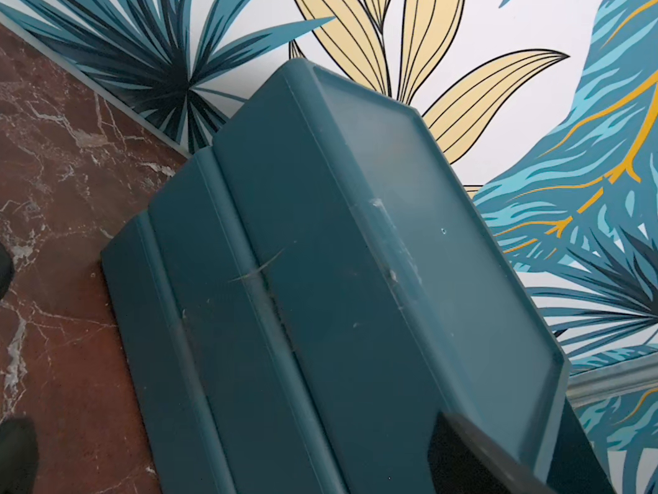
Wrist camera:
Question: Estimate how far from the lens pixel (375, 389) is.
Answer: 20.0 centimetres

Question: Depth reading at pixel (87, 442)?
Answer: 26.0 centimetres

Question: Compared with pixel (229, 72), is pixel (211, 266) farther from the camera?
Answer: no

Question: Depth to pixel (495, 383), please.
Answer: 22.1 centimetres

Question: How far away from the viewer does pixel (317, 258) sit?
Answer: 20.8 centimetres

